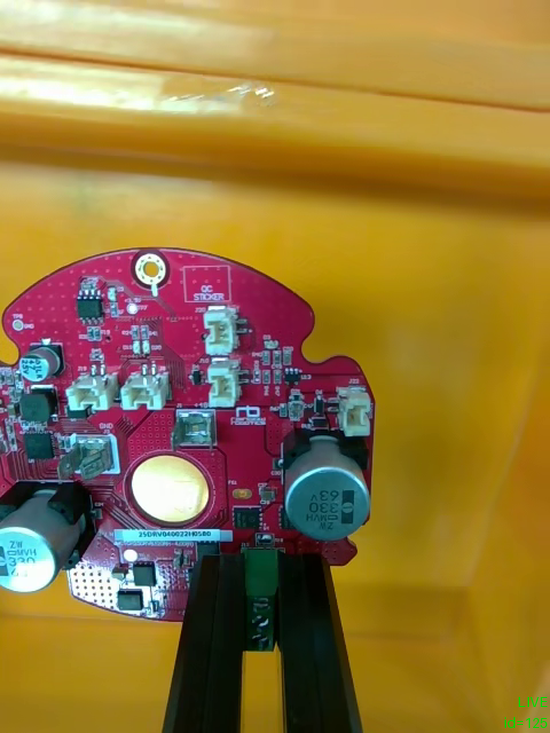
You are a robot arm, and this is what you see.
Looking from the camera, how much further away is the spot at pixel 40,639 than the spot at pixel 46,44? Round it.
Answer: 0.14m
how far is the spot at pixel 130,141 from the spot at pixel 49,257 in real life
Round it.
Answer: 0.08m
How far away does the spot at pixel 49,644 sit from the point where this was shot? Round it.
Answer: 0.26m
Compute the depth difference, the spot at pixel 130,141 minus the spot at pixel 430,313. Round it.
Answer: -0.07m
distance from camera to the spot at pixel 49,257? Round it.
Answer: 0.20m
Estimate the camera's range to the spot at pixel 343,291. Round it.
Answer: 0.20m
